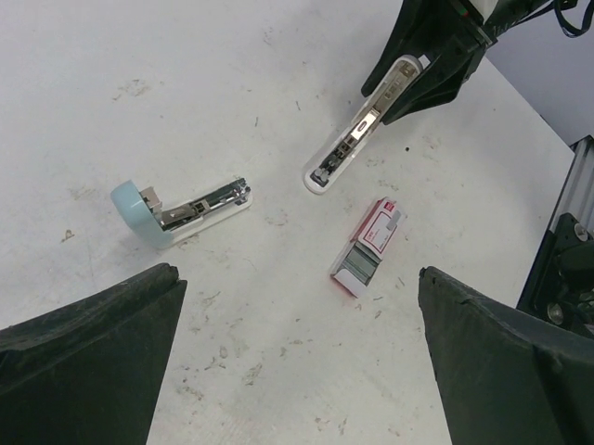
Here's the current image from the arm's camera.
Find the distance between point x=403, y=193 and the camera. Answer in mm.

493

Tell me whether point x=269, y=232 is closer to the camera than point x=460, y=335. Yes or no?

no

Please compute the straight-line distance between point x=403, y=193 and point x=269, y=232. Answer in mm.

188

